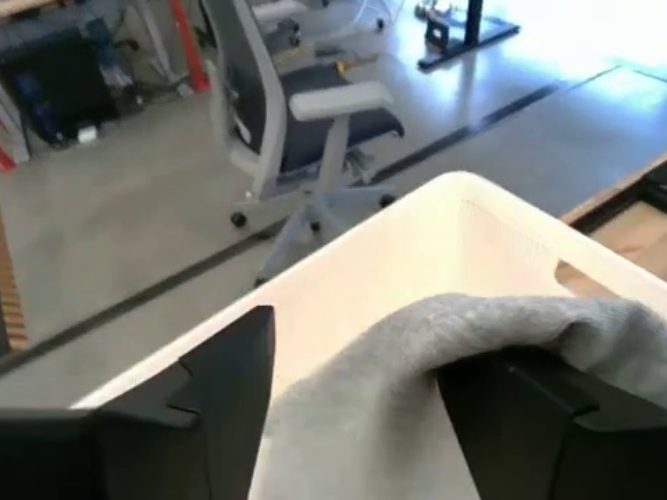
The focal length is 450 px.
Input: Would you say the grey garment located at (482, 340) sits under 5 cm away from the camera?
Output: no
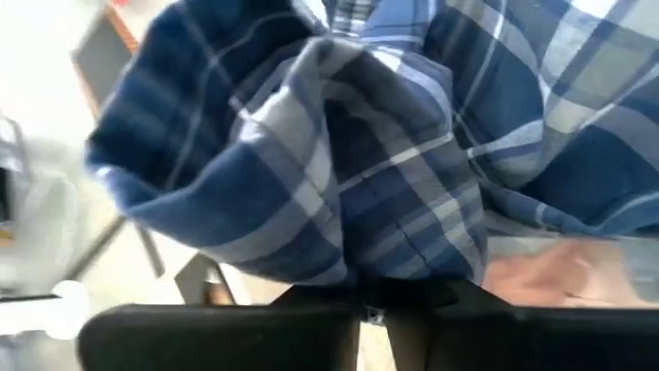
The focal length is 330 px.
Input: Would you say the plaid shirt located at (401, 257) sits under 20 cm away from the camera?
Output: yes
